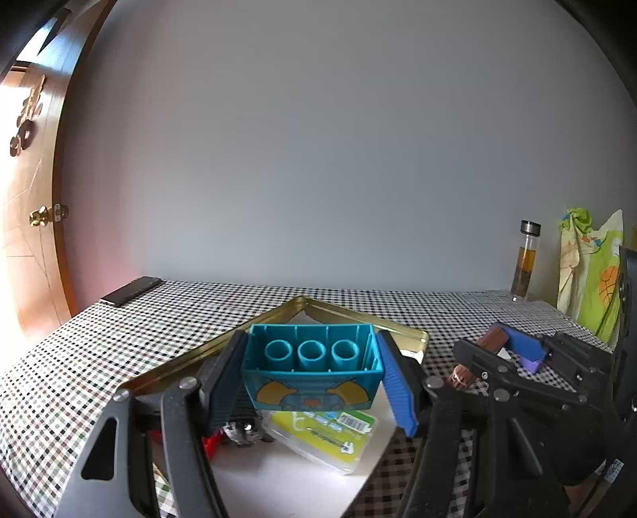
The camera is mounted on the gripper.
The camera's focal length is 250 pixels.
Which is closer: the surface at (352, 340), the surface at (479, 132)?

the surface at (352, 340)

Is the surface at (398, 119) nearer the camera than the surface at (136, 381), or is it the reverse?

the surface at (136, 381)

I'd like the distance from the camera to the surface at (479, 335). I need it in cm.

32.7 centimetres

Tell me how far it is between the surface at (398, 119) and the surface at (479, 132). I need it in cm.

21.9 centimetres

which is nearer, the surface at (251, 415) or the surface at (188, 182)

the surface at (251, 415)

